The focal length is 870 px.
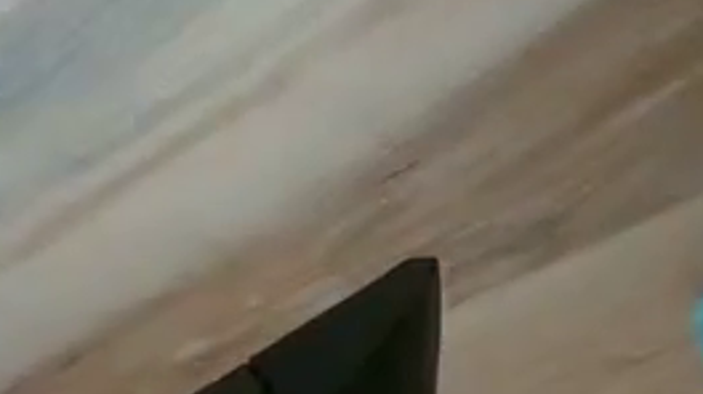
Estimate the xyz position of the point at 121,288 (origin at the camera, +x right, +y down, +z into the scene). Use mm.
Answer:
(-42, 17, 177)

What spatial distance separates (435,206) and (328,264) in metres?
0.024

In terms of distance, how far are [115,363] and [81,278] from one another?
19 millimetres

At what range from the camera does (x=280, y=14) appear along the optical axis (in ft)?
0.459

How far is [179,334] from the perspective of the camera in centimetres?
17.7

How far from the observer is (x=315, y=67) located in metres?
0.141

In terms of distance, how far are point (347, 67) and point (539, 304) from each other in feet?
0.166

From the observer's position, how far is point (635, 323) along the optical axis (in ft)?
0.457

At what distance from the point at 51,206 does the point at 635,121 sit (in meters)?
0.109

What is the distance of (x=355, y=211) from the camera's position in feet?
0.492

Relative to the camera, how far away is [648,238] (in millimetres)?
132

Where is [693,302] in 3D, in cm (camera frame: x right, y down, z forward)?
(5.5, 1.7, 13.3)

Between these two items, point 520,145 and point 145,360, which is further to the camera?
point 145,360

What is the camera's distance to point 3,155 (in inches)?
6.81

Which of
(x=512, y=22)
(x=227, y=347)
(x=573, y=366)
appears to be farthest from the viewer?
(x=227, y=347)

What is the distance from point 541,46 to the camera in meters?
0.125

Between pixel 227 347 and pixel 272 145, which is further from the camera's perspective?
pixel 227 347

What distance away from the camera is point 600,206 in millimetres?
133

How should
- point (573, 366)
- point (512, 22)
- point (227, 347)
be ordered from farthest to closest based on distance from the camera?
point (227, 347)
point (573, 366)
point (512, 22)

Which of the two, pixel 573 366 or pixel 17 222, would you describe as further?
pixel 17 222

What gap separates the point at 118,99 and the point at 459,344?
72 mm

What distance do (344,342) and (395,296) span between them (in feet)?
0.041

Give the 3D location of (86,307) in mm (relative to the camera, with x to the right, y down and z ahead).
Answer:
(-49, 21, 182)
